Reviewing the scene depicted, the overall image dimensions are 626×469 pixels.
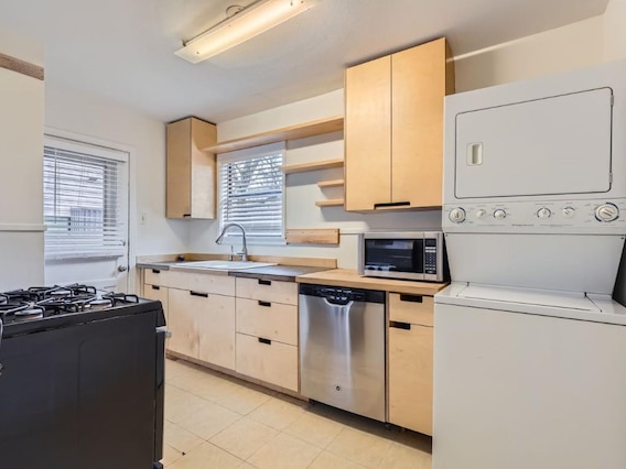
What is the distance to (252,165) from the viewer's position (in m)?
3.31

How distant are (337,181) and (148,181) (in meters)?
2.03

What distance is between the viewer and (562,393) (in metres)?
1.14

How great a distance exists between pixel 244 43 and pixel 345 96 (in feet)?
2.45

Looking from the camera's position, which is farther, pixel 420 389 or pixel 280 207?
pixel 280 207

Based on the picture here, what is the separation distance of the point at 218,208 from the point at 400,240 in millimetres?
2193

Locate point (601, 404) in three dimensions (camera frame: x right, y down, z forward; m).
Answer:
(0.95, 0.56, 1.09)

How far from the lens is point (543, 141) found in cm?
138

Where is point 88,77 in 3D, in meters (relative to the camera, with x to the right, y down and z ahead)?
(-1.74, -1.22, 2.58)

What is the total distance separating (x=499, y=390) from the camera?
123cm

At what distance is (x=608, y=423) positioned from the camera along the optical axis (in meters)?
1.08

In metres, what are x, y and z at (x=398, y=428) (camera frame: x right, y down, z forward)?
(0.51, 1.17, 2.00)

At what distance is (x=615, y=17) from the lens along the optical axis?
63.4 inches

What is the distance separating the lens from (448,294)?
1396 mm

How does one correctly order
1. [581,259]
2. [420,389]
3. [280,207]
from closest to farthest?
[581,259]
[420,389]
[280,207]

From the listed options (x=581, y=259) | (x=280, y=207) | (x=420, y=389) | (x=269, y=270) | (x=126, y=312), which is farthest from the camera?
(x=280, y=207)

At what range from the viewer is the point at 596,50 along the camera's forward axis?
6.05 ft

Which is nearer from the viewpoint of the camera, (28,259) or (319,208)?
(28,259)

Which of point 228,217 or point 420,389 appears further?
point 228,217

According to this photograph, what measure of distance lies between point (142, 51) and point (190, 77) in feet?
1.30

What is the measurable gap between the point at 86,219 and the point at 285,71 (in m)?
2.17

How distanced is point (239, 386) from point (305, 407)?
59cm

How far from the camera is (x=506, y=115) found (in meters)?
1.46
